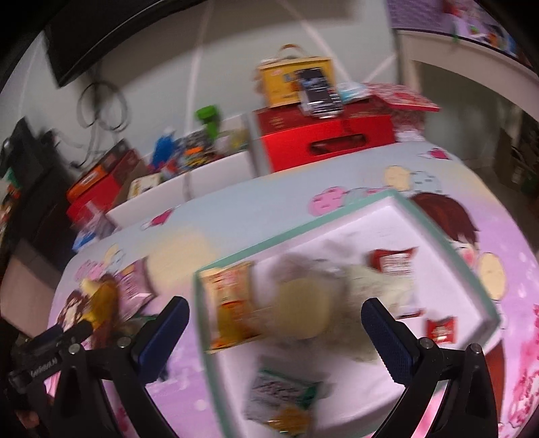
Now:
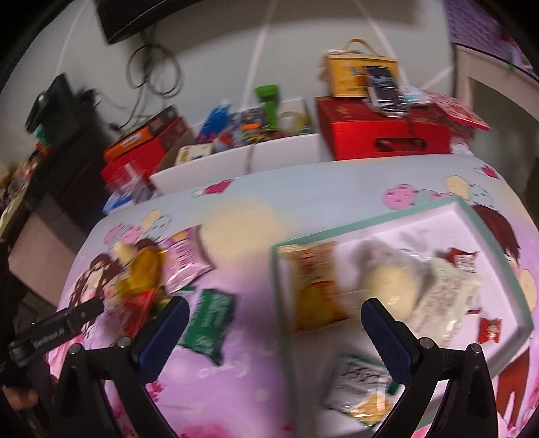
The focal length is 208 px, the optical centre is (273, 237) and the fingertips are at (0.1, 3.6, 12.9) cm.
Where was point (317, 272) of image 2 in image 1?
[225, 293]
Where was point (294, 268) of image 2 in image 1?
[213, 290]
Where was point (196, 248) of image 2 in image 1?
[141, 279]
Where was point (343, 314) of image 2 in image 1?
[252, 331]
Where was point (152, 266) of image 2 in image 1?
[110, 299]
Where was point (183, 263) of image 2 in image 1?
[130, 294]
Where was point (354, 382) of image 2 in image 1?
[267, 395]
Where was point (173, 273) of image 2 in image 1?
[124, 304]
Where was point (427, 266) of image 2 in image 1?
[344, 275]
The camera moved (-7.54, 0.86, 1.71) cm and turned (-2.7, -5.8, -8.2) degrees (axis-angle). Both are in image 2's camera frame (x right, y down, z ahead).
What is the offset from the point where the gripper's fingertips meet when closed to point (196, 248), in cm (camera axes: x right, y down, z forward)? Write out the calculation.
Match in image 1: (141, 279)
Lens distortion: too large to triangulate
Depth by eye ≈ 26.6 cm
Right of the camera ≈ -10.4 cm
Down from the camera ≈ 1.4 cm
Offset = (right, down, depth) − fingertips = (-10.4, 1.4, 26.6) − (0.1, 3.6, 12.9) = (-10.5, -2.2, 13.7) cm
If I closed now, would that point be between the fingertips? no
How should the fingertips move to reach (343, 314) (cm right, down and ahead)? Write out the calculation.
Match in image 1: (252, 331)
Lens distortion: too large to triangulate
Depth by eye ≈ 17.0 cm
Right of the camera ≈ 6.3 cm
Down from the camera ≈ 6.9 cm
Offset = (right, down, depth) − fingertips = (6.3, 6.9, 17.0) − (0.1, 3.6, 12.9) = (6.2, 3.3, 4.1) cm
If I closed now, would that point be between the fingertips? no
